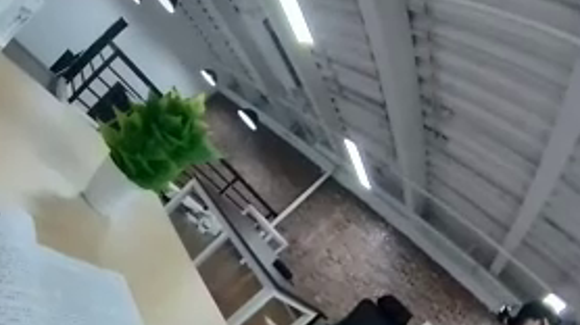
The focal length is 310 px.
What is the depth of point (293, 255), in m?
4.43
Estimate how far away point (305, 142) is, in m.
4.61
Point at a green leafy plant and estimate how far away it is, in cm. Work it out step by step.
Location: (155, 140)
Edges: (146, 102), (180, 171)
Apparent size = √((180 − 146)² + (171 − 102)²) = 77 px
Physical size ≈ 14.3 cm
Distance from the camera = focal length × physical size / apparent size = 310 × 14.3 / 77 = 57.6 cm
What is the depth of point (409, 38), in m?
2.47
